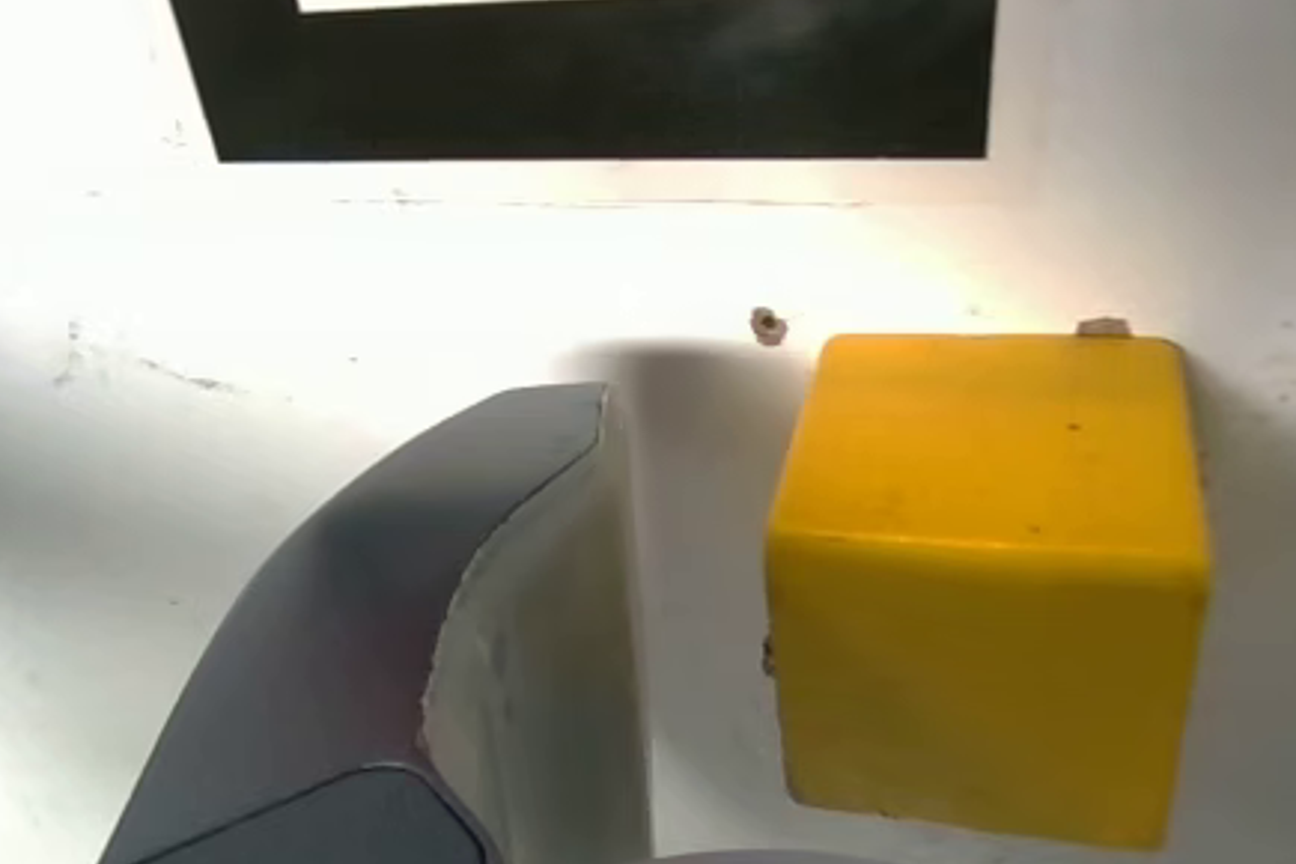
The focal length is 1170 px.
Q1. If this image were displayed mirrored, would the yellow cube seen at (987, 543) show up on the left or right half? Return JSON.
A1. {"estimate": "left"}

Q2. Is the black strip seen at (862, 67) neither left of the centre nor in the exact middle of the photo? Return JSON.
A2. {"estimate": "yes"}

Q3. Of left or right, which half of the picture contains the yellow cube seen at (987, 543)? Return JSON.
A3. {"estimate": "right"}

